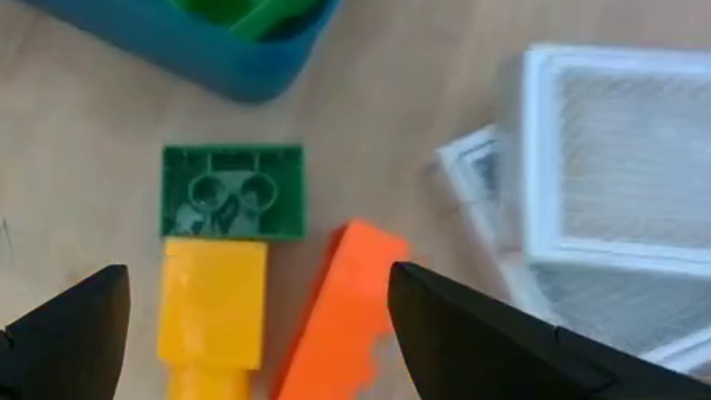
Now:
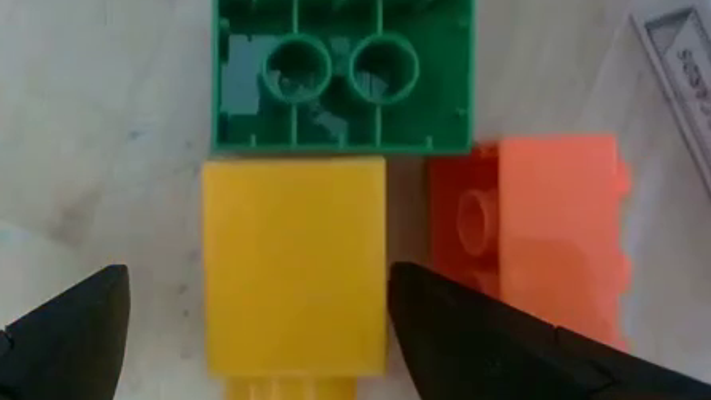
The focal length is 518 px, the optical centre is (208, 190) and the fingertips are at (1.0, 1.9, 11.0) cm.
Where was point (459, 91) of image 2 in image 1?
[298, 204]
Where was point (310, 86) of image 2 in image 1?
[217, 201]
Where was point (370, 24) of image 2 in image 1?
[252, 168]
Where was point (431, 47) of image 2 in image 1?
[285, 180]
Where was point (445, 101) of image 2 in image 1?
[292, 209]
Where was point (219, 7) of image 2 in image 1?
[164, 160]
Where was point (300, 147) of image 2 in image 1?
[212, 234]
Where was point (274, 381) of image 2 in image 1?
[199, 369]
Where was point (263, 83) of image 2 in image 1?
[190, 200]
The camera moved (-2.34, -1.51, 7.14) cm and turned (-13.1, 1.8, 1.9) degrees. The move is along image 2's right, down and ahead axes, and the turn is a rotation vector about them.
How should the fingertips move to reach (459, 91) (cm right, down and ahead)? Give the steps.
Match in image 1: (298, 204)
Lens distortion: small
Corrected for the turn = (298, 204) rotated by (13.1, -1.8, -1.9) degrees = (281, 82)
Shift in x = 281 - 459 = -178 px
Pixels from centre = 281 - 208 = 73 px
Depth = (focal length * move right - pixels from centre * move ahead) / shift = (518 * (-2.34) - 73 * 7.14) / (-178) = (-1212.12 - 521.22) / (-178) = -1733.34 / (-178) = 9.7 cm
Right of the camera = (x - centre x) * depth / focal length = (459 - 208) * 9.7 / 518 = 4.7 cm
Down from the camera = (y - centre y) * depth / focal length = (91 - 190) * 9.7 / 518 = -1.9 cm
Offset = (right, down, depth) - fingertips = (4.7, -1.9, 9.7) - (1.0, 1.9, 11.0) = (3.7, -3.8, -1.3) cm
Would the fingertips close on that exact spot? no
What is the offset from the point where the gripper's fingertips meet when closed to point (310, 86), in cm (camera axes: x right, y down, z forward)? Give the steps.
Match in image 1: (217, 201)
Lens distortion: small
Corrected for the turn = (217, 201) rotated by (13.1, -1.8, -1.9) degrees = (199, 81)
Shift in x = 199 - 310 = -111 px
Pixels from centre = 199 - 208 = -9 px
Depth = (focal length * move right - pixels from centre * move ahead) / shift = (518 * (-2.34) - (-9) * 7.14) / (-111) = (-1212.12 - (-64.26)) / (-111) = -1147.86 / (-111) = 10.3 cm
Right of the camera = (x - centre x) * depth / focal length = (310 - 208) * 10.3 / 518 = 2.0 cm
Down from the camera = (y - centre y) * depth / focal length = (86 - 190) * 10.3 / 518 = -2.1 cm
Offset = (right, down, depth) - fingertips = (2.0, -2.1, 10.3) - (1.0, 1.9, 11.0) = (1.0, -4.0, -0.7) cm
Would the fingertips close on that exact spot? no
